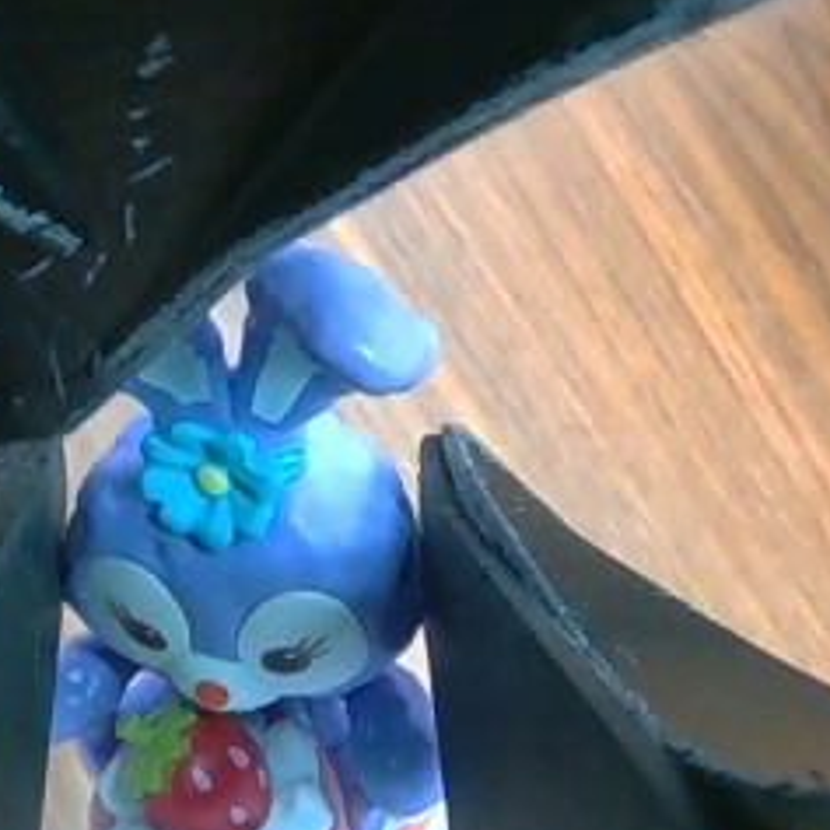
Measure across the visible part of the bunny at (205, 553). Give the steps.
Real size ≈ 2.6 cm
Endpoints: (64, 553), (415, 553)
Apparent size = 415 - 64 = 351 px
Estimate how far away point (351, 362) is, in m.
0.105
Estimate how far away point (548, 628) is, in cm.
9.0
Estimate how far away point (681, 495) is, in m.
0.299
